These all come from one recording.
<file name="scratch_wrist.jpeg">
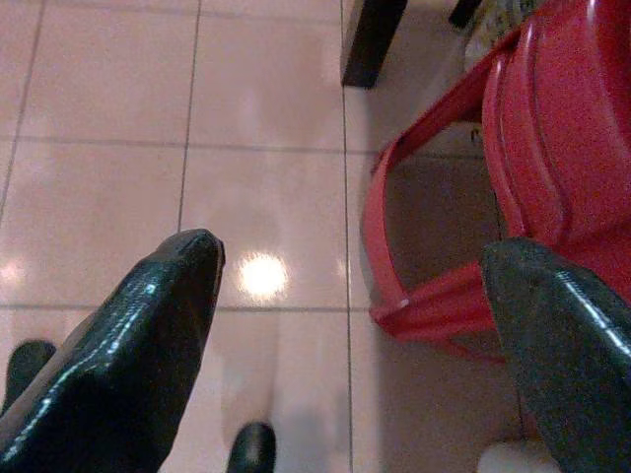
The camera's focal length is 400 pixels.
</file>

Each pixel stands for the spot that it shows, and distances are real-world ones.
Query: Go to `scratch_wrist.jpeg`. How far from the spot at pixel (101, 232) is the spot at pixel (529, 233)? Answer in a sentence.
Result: A string stretched from the spot at pixel (529, 233) to the spot at pixel (101, 232) would measure 63.6 centimetres.
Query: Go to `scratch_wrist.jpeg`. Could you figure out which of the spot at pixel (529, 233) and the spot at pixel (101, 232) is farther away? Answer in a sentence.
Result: In terms of distance to the camera, between the spot at pixel (529, 233) and the spot at pixel (101, 232) the larger belongs to the spot at pixel (101, 232).
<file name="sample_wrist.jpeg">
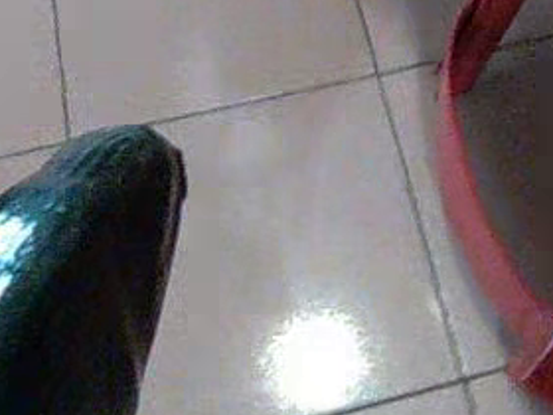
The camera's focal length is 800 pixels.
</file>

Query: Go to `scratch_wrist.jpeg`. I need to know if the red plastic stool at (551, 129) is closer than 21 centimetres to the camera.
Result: no
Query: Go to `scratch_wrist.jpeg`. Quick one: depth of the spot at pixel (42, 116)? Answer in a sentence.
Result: The spot at pixel (42, 116) has a depth from the camera of 71.6 centimetres.
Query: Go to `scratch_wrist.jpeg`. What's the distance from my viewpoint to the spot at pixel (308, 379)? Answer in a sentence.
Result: Measured from the camera, the spot at pixel (308, 379) is 65.0 centimetres away.
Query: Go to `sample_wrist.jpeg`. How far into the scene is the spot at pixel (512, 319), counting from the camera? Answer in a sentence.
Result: The spot at pixel (512, 319) appears at a camera distance of 63.6 centimetres.
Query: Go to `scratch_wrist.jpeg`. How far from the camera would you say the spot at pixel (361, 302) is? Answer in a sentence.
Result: From the look of it, the spot at pixel (361, 302) is 69.7 centimetres from the camera.
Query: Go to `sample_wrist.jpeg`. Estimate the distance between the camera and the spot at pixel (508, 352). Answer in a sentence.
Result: From the lens, the spot at pixel (508, 352) is about 67.0 centimetres away.
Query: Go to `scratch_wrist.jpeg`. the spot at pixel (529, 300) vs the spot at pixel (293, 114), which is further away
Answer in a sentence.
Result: As for the spot at pixel (529, 300) and the spot at pixel (293, 114), the farther away is the spot at pixel (293, 114).
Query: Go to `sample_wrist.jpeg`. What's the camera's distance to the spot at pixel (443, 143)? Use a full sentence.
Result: The distance between the camera and the spot at pixel (443, 143) comes out to 71.1 centimetres.
